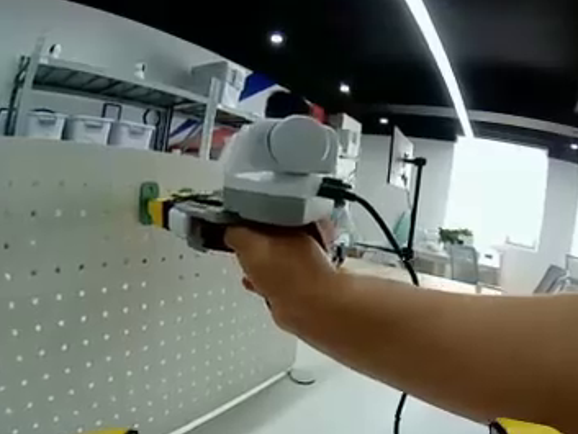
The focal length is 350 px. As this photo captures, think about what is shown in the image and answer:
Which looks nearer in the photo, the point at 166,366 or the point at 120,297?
the point at 120,297

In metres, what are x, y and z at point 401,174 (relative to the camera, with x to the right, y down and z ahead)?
(0.760, -0.304, 2.264)

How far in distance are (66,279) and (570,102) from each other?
16.260 ft

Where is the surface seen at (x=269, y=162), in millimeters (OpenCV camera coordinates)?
(-13, -35, 225)

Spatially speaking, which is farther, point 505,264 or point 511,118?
point 505,264

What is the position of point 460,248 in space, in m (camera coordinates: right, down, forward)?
(1.580, 0.249, 2.907)

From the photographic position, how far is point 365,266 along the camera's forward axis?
6.449 feet

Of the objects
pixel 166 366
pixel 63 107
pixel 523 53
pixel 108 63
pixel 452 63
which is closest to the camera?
pixel 166 366

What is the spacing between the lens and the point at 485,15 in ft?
7.464

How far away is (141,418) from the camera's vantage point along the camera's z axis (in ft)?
1.141

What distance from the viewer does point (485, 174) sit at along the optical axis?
5.073 metres

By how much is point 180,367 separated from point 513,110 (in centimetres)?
524.6

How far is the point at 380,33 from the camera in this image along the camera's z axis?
3.178 meters

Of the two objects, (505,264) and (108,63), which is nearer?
(108,63)

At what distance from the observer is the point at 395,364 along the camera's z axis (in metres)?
0.181

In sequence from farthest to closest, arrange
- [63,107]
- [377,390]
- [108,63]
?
[108,63], [63,107], [377,390]

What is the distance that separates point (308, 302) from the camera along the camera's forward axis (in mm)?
218

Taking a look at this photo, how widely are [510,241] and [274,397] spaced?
5563 mm

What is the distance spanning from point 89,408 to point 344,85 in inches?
202.93

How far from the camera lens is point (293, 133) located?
0.707 feet

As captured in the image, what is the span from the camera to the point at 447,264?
3.042m

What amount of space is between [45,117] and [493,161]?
5888mm

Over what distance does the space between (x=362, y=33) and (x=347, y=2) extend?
24.57 inches
